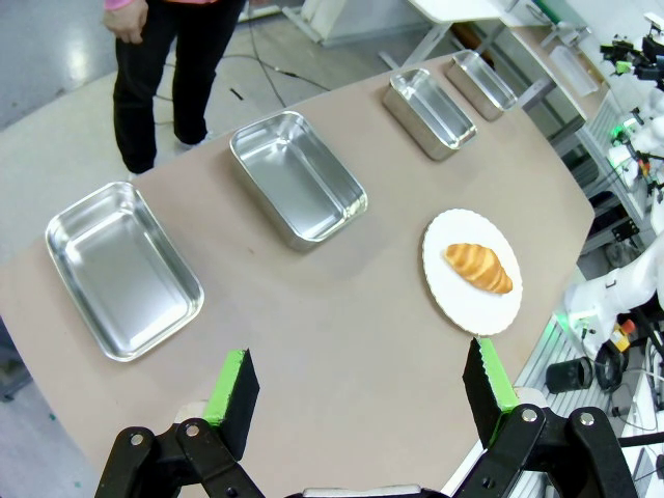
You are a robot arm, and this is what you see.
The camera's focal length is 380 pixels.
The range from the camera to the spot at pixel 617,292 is 772 mm.
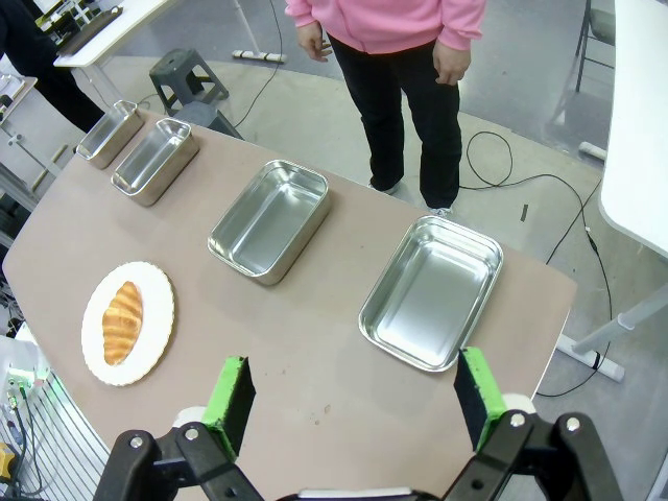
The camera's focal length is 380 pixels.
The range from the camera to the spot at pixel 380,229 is 556 mm.
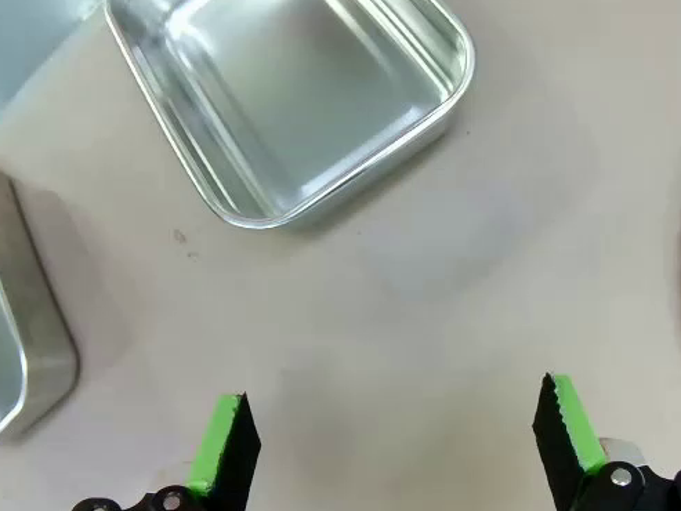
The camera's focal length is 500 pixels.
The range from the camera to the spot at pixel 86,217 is 278 mm.
